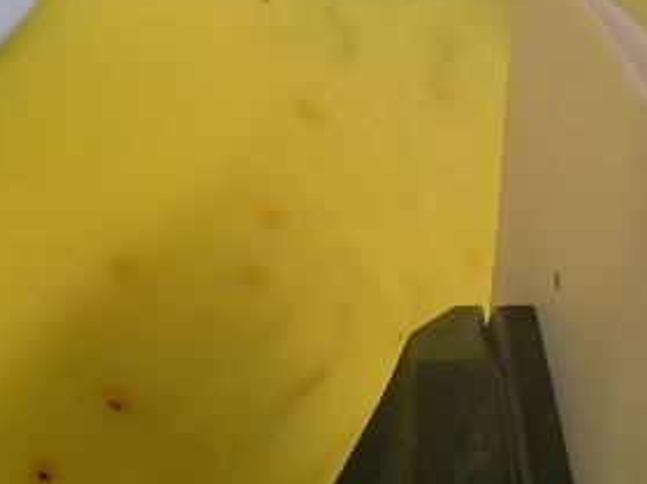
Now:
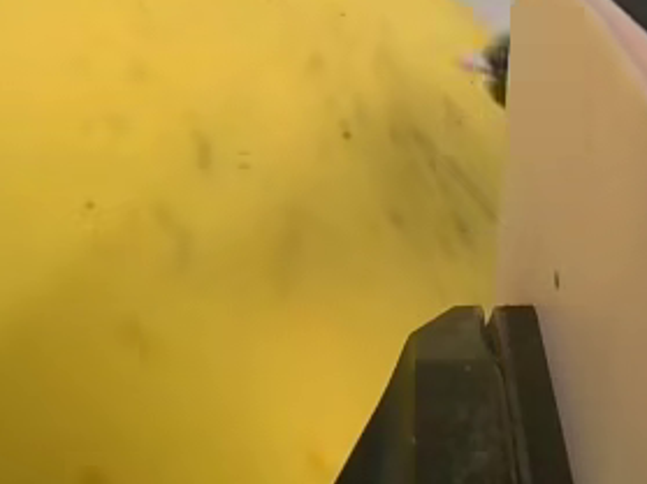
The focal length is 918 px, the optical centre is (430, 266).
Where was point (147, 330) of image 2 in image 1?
[317, 101]
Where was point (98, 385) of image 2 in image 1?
[275, 135]
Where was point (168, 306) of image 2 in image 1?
[336, 87]
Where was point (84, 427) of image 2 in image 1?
[264, 166]
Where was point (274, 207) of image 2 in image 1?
[431, 26]
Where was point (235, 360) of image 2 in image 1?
[396, 143]
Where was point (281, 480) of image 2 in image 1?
[439, 252]
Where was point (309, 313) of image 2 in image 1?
[463, 121]
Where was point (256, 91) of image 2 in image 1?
out of view
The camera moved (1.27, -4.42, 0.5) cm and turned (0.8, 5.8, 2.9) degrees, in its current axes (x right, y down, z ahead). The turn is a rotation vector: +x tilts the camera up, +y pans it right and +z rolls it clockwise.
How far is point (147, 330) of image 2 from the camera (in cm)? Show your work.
Match in image 1: (317, 101)
Lens distortion: small
Without the rotation = (317, 101) rotated by (-0.8, -5.8, -2.9) degrees = (213, 120)
Disparity in y = 120 - 330 = -210 px
Pixels from centre = 120 - 266 = -146 px
Depth = (focal length * move down - pixels from centre * move ahead) / disparity = (918 * (-4.42) - (-146) * 0.5) / (-210) = (-4057.56 - (-73)) / (-210) = -3984.56 / (-210) = 19.0 cm
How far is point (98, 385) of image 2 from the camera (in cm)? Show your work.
Match in image 1: (275, 135)
Lens distortion: small
Without the rotation = (275, 135) rotated by (-0.8, -5.8, -2.9) degrees = (172, 156)
Disparity in y = 156 - 385 = -229 px
Pixels from centre = 156 - 266 = -110 px
Depth = (focal length * move down - pixels from centre * move ahead) / disparity = (918 * (-4.42) - (-110) * 0.5) / (-229) = (-4057.56 - (-55)) / (-229) = -4002.56 / (-229) = 17.5 cm
